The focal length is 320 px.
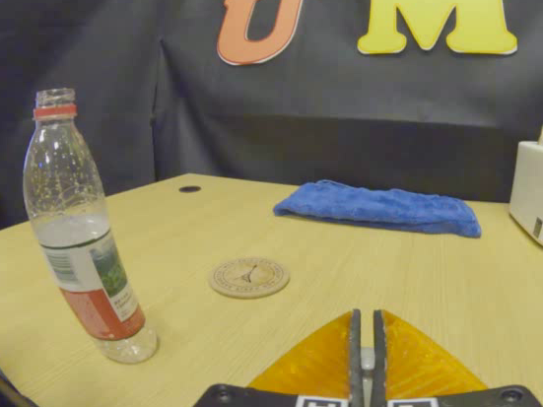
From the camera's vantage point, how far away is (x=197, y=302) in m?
0.311

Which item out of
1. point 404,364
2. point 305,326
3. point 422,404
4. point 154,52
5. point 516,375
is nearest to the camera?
point 422,404

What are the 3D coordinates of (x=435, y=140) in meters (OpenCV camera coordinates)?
(0.334, -0.148, 0.572)

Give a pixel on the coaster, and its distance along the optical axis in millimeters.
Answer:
[249,276], 355 millimeters

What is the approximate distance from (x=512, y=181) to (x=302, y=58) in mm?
604

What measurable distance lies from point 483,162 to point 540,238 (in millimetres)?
259

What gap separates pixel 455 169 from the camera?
567 millimetres

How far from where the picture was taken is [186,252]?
0.429 metres

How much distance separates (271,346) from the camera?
0.787ft

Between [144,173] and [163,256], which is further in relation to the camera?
[144,173]

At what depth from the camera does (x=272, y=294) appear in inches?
12.67

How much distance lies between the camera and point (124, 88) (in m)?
0.941

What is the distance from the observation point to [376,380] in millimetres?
84

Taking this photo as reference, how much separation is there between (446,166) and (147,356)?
63.9 cm

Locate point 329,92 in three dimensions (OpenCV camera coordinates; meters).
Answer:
(0.125, -0.296, 0.686)

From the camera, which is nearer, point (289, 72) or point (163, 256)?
point (163, 256)

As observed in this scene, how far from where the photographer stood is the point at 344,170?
2.350 feet

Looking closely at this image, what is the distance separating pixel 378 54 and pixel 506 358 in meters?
0.687
